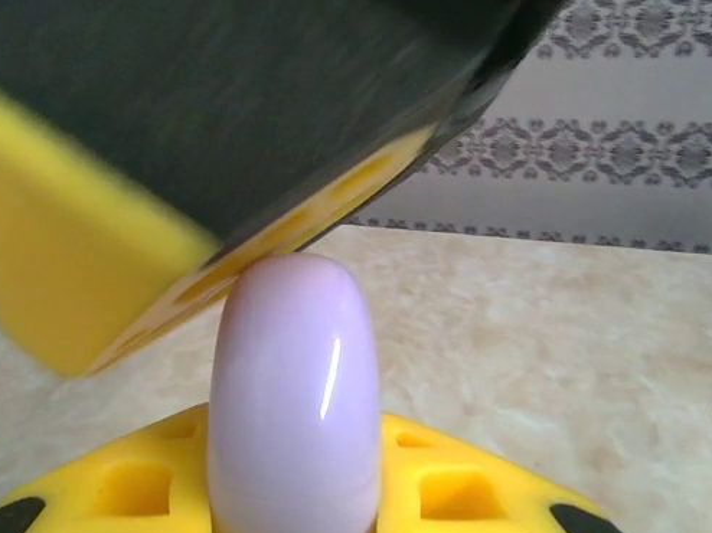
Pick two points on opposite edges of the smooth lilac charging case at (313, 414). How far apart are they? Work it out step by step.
True size ≈ 1.9 cm
Edge pixels: (209, 414), (381, 414)
Size in pixels = 381 − 209 = 172 px
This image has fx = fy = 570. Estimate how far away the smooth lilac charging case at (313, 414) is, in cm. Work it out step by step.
Depth = focal length × true size ÷ size in pixels = 570 × 1.9 ÷ 172 = 6.3 cm
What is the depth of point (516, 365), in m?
0.436
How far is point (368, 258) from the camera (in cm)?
58.8
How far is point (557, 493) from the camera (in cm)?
6.3
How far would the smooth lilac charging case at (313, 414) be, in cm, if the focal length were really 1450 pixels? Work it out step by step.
Depth = focal length × true size ÷ size in pixels = 1450 × 1.9 ÷ 172 = 16.0 cm
